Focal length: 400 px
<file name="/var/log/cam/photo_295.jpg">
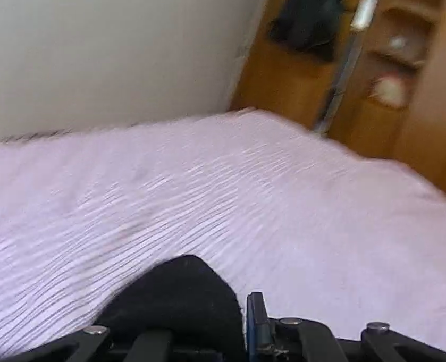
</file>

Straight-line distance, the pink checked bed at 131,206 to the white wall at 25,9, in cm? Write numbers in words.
One hundred fifty-seven centimetres
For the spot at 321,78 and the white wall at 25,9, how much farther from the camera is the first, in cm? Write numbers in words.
One hundred seventy-six centimetres
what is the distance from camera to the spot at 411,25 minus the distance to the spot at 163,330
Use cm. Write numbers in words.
Two hundred eighty-nine centimetres
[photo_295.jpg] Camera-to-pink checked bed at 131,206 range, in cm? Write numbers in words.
Fifty-two centimetres
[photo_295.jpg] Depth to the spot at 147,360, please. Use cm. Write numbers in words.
Eight centimetres
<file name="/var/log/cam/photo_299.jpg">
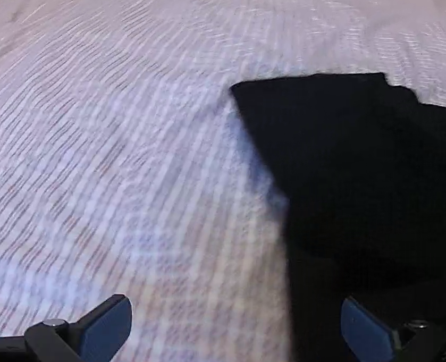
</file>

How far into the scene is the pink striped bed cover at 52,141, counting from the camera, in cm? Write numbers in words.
Thirty centimetres
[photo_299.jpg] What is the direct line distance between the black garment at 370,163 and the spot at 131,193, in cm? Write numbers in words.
Seventeen centimetres
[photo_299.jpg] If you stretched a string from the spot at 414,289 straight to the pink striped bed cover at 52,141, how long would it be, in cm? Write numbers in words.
Twenty-eight centimetres
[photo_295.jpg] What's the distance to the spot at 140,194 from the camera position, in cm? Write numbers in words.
Fifty-six centimetres
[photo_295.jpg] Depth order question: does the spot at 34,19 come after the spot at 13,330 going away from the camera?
Yep
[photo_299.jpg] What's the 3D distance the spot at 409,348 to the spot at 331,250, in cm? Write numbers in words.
Fourteen centimetres
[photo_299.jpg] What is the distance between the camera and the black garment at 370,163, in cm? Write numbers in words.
Twenty-eight centimetres
